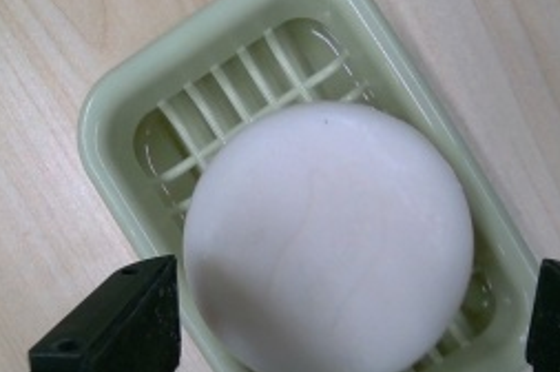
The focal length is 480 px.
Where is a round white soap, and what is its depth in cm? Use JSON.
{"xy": [328, 233], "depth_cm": 10.4}
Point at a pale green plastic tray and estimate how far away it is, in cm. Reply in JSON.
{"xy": [288, 43], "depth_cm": 13.7}
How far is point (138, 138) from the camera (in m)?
0.14
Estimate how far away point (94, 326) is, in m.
0.07
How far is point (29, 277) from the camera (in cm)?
15.8
